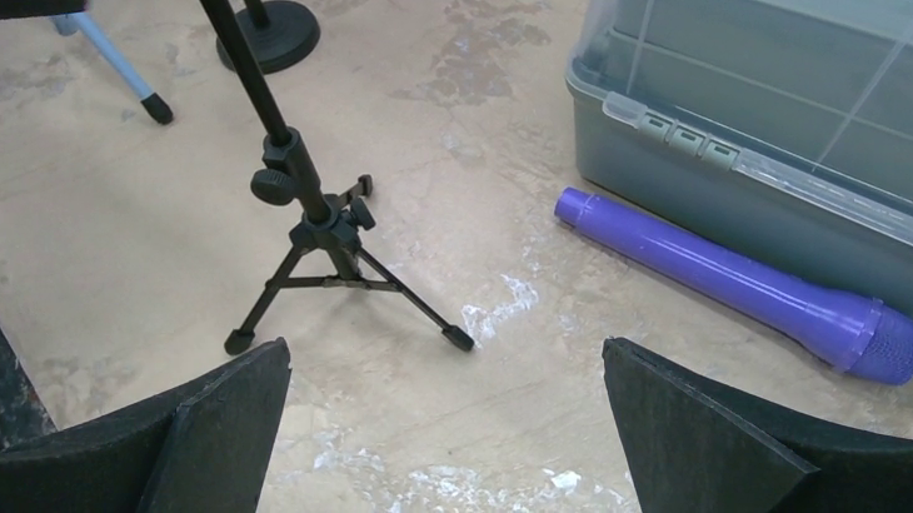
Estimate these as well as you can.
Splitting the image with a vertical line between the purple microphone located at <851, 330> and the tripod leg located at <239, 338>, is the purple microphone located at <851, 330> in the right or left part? Right
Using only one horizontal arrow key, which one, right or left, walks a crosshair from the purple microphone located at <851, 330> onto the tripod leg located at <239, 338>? Left
